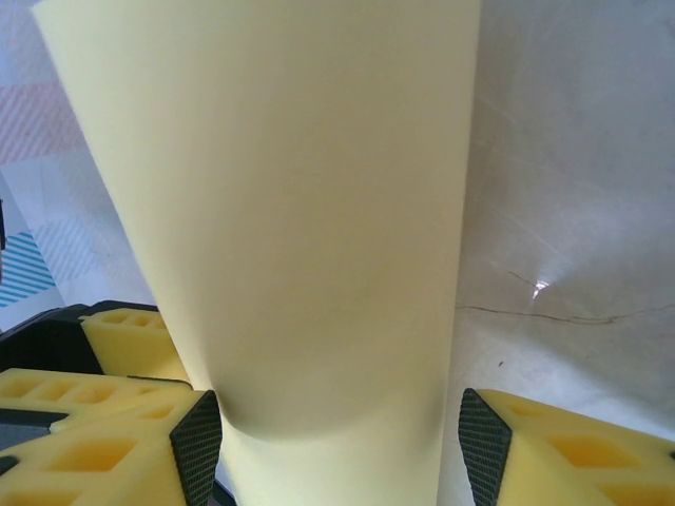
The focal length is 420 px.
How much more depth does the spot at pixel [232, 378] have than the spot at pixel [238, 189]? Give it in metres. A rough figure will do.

About 0.02 metres

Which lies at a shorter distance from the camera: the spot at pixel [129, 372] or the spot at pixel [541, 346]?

The spot at pixel [541, 346]

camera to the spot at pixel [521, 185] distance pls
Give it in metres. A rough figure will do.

About 0.09 metres

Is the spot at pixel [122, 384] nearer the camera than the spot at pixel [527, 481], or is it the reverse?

The spot at pixel [527, 481]

